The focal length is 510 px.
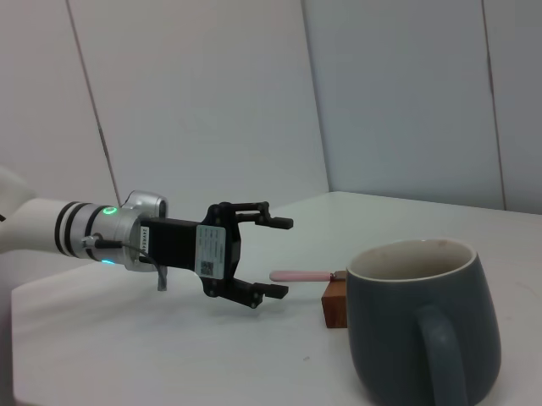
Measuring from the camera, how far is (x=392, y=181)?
3.008 feet

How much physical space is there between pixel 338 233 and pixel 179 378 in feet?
1.256

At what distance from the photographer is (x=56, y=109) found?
785 millimetres

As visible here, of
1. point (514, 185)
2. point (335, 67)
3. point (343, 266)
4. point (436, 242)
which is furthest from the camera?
point (335, 67)

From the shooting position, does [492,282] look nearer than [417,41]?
Yes

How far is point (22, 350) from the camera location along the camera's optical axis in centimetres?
53.4

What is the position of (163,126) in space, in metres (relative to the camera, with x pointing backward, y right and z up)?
(-0.866, -0.190, 0.131)

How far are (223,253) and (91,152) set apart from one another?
427 millimetres

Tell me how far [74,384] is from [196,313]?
5.58 inches

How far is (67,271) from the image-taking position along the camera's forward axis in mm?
818

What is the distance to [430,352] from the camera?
10.41 inches

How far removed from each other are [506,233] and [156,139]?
1.820 ft

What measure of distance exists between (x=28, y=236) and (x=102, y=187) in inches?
11.56

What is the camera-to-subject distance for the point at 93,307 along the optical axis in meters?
0.625

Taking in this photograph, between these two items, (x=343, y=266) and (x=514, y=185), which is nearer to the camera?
(x=343, y=266)

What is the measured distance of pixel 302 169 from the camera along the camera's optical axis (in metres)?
1.011

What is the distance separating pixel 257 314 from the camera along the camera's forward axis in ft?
1.682

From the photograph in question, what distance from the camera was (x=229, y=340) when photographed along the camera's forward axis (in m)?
0.465

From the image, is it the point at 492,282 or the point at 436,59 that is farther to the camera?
the point at 436,59

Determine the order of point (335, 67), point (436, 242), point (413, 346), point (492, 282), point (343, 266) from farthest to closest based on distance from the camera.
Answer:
1. point (335, 67)
2. point (343, 266)
3. point (492, 282)
4. point (436, 242)
5. point (413, 346)

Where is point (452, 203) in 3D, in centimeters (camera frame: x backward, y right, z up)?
(-83.0, 28.3, 0.1)

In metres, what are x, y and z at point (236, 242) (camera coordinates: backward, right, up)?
(-0.504, -0.039, -0.038)

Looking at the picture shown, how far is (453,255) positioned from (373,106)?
60.8cm
